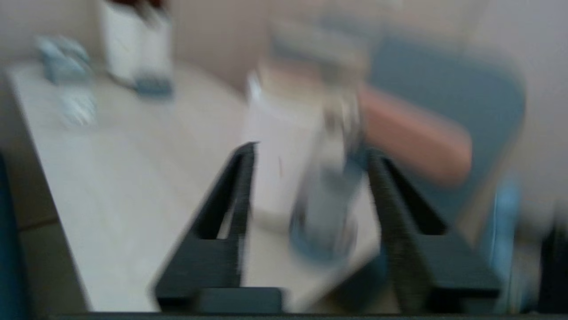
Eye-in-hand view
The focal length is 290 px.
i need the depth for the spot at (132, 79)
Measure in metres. 0.957
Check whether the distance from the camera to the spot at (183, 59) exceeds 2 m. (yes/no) no
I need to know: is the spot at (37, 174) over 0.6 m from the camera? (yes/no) yes
